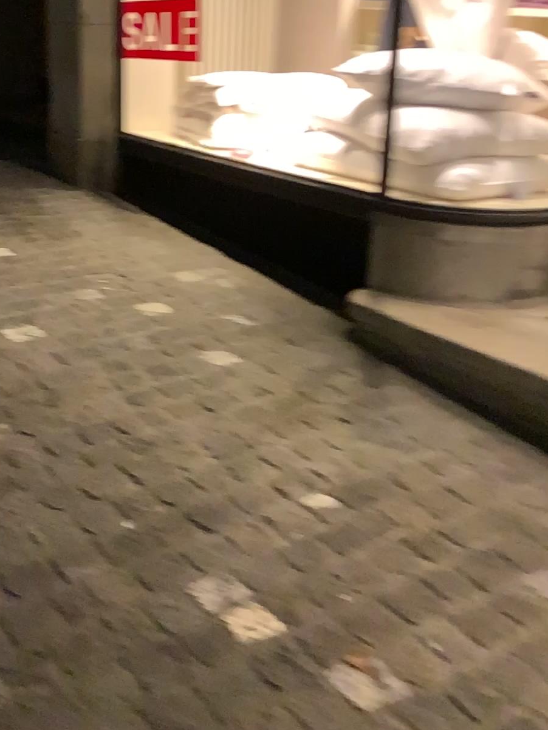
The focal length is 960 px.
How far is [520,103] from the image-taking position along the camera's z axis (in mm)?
3156

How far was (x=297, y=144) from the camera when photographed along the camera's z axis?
366 centimetres

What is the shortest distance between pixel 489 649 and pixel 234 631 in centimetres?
45

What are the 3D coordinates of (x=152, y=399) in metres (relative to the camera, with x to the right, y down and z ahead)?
(-0.32, 0.09, 2.55)

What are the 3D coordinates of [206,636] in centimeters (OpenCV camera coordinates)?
(-12, 47, 172)

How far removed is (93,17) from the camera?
4323mm

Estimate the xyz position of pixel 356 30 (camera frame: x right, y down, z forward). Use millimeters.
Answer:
(405, -1619, 4562)

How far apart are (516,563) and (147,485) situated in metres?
0.80

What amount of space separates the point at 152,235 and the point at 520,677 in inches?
104

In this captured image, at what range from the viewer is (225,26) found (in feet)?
15.2

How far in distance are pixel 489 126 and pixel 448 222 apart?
364mm

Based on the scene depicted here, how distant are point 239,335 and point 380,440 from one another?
73 cm

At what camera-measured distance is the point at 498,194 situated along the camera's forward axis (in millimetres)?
3087

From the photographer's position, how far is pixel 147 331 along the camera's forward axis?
297 cm

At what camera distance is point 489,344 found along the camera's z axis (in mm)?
2658

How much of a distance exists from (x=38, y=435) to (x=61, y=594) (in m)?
0.62

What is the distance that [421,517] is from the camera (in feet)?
6.94

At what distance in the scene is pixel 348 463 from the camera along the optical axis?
2.32 m
